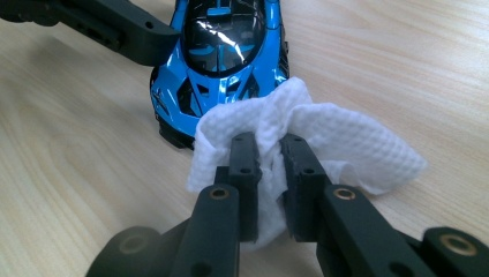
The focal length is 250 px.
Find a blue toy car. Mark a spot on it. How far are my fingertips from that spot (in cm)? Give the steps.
Where the fingertips would meet: at (263, 152), depth ≈ 11.2 cm
Blue toy car: at (226, 66), depth ≈ 12.1 cm
Forward = object depth - fingertip depth = 12.1 - 11.2 = 0.9 cm
Right of the fingertips ≈ -1.7 cm
Down from the fingertips ≈ -4.1 cm
Distance = √(forward² + right² + down²) = √(0.9² + (-1.7)² + (-4.1)²) = 4.5 cm
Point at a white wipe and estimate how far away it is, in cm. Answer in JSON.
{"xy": [367, 158], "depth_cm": 8.9}
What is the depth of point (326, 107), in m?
0.09
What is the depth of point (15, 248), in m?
0.11
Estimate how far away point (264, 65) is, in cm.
12.1
